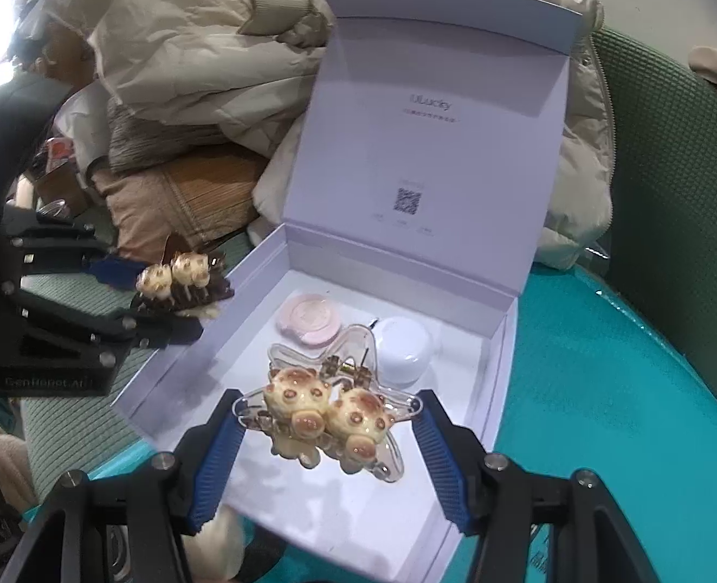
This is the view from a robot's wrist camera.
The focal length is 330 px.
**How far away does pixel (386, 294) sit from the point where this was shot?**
about 30.0 centimeters

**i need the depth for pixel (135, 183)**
about 32.4 centimeters

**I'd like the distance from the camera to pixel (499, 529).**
about 5.0 centimeters

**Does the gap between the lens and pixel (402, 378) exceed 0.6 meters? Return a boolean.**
false

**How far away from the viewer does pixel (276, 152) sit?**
about 31.4 centimeters

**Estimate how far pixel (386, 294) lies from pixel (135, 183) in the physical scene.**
about 32.4 centimeters

